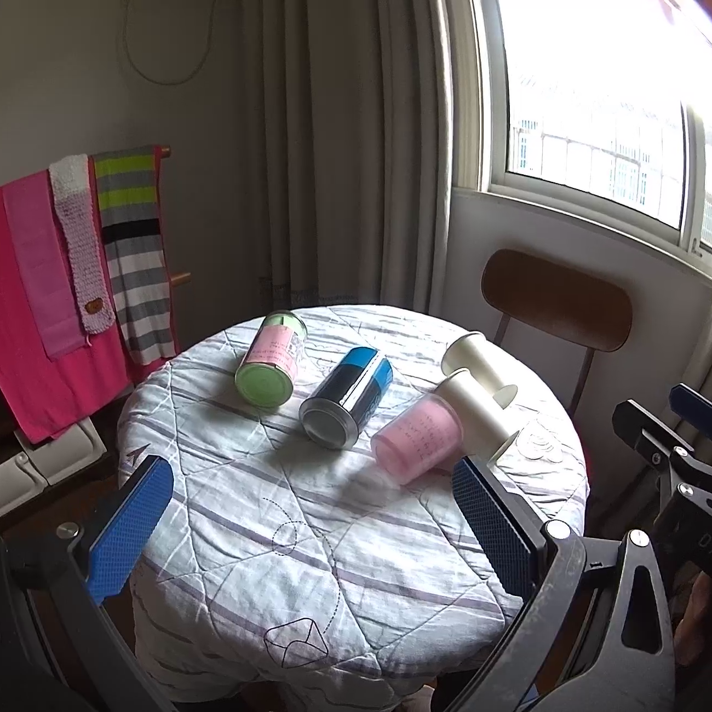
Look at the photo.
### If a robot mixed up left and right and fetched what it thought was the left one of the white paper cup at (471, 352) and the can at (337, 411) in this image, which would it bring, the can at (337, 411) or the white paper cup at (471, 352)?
the white paper cup

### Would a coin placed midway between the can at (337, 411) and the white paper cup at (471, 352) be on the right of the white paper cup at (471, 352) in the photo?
no

